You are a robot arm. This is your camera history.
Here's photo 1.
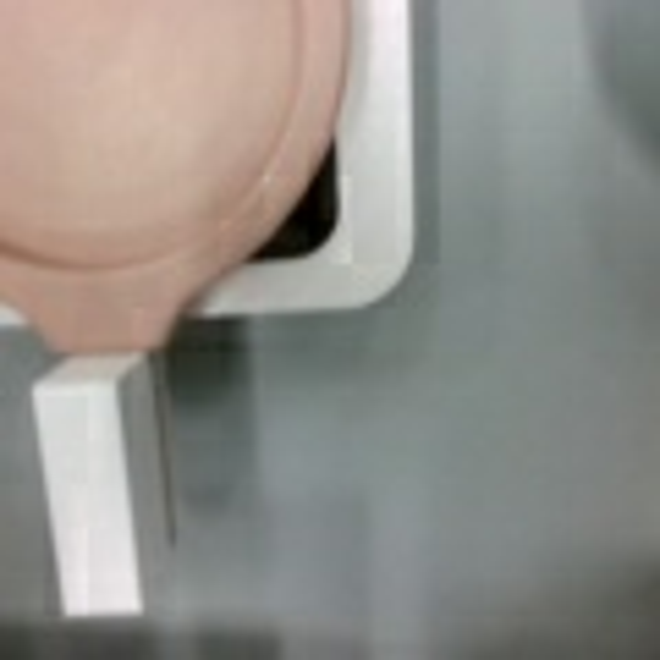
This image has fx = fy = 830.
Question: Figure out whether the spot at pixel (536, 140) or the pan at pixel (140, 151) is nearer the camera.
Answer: The pan at pixel (140, 151).

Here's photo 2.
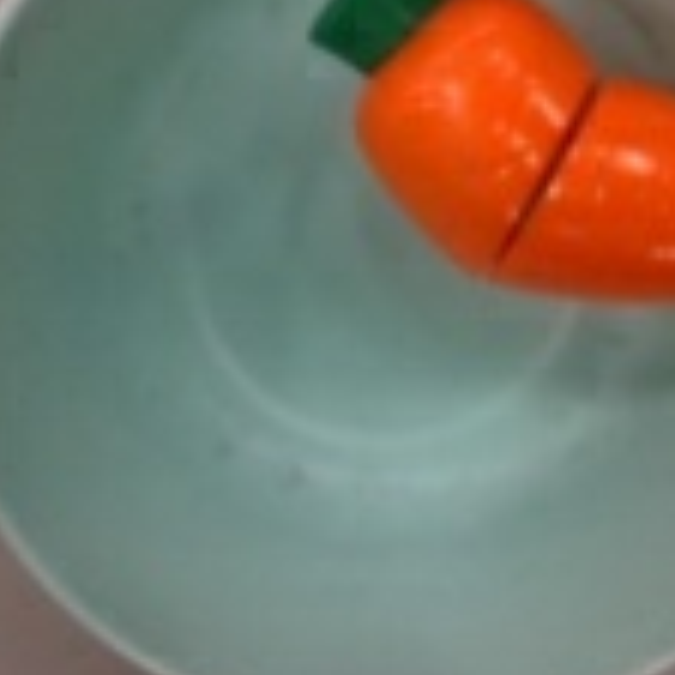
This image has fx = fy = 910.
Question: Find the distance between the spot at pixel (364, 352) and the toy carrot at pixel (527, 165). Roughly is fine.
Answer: ~2 inches.

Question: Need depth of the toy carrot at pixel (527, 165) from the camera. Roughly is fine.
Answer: ~5 inches.

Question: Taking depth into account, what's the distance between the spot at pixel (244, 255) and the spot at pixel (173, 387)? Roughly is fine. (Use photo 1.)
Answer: ~3 inches.

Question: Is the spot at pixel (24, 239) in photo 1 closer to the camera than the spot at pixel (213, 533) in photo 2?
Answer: No.

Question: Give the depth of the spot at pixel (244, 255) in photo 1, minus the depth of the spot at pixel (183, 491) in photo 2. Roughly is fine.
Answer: 2 inches.

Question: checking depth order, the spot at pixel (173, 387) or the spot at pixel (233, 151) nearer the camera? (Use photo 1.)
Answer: The spot at pixel (233, 151).

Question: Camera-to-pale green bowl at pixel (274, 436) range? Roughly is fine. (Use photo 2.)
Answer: ~7 inches.

